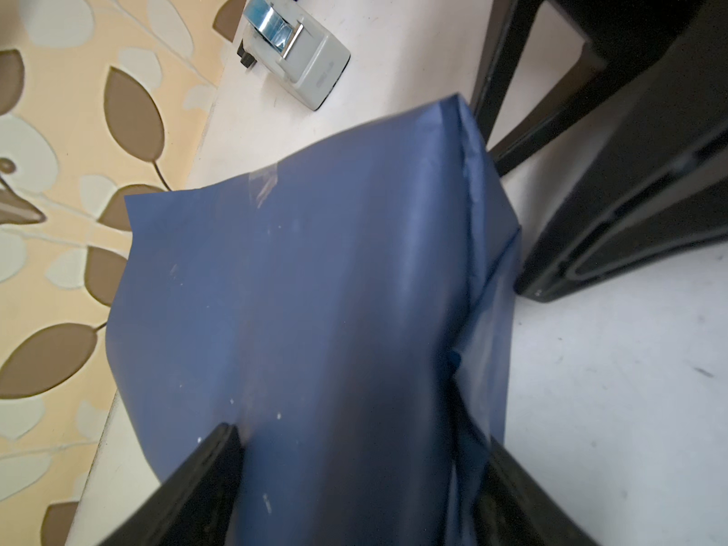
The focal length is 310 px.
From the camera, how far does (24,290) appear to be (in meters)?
0.367

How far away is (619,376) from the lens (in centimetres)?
10.2

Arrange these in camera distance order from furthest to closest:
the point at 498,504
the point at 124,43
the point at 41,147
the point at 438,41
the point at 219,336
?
the point at 124,43 > the point at 41,147 > the point at 438,41 > the point at 219,336 > the point at 498,504

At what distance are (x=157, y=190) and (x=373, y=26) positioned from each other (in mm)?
394

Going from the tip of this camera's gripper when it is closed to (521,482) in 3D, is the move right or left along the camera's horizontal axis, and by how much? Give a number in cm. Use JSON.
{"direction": "right", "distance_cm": 4.0}

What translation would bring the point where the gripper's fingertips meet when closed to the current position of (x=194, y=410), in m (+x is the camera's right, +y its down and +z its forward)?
(-0.071, 0.006, 0.038)

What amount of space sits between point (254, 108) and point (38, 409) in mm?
467

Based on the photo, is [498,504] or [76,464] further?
[76,464]

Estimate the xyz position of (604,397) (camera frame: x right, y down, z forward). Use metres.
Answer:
(0.080, 0.039, 0.103)

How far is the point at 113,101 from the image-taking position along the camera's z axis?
1.338ft

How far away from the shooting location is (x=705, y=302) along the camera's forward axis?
0.094 m

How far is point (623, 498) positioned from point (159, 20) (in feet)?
2.146

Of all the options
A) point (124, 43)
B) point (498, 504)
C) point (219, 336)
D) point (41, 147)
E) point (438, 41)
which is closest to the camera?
point (498, 504)

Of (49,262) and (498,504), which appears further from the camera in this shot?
(49,262)

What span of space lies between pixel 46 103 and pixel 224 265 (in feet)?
1.431

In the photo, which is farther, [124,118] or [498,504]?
[124,118]

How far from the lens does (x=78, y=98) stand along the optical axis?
1.258 feet

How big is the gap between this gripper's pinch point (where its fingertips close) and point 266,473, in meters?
0.026

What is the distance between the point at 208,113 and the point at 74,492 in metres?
0.573

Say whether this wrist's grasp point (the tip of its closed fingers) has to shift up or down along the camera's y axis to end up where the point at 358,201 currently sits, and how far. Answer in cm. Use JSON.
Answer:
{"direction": "up", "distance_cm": 7.1}

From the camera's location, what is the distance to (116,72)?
16.03 inches

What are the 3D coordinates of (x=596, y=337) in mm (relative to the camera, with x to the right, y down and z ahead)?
(81, 21, 108)

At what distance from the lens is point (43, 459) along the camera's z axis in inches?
15.69

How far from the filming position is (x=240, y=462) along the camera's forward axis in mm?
95

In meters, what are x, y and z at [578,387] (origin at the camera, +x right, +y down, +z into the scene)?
(0.074, 0.037, 0.108)

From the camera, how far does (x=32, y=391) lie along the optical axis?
38.3 centimetres

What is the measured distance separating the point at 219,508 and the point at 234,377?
42mm
